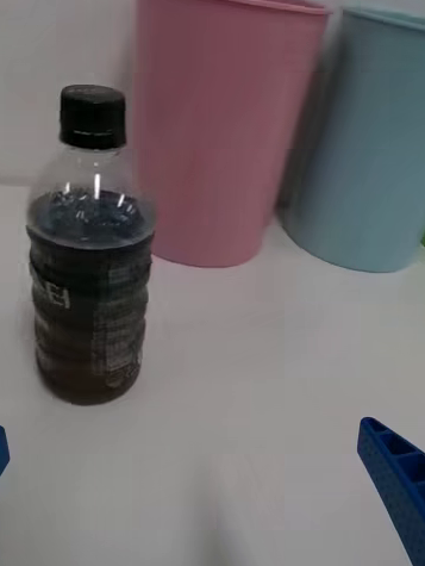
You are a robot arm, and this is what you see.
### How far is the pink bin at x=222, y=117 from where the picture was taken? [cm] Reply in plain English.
It's 37.6 centimetres away.

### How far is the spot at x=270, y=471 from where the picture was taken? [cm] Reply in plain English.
It's 27.2 centimetres away.

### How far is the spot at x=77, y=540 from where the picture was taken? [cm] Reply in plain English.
It's 21.6 centimetres away.

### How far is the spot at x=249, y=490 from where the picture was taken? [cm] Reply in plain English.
It's 25.7 centimetres away.

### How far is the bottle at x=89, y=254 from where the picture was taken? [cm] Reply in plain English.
It's 22.8 centimetres away.

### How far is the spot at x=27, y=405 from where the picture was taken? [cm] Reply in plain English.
It's 28.3 centimetres away.

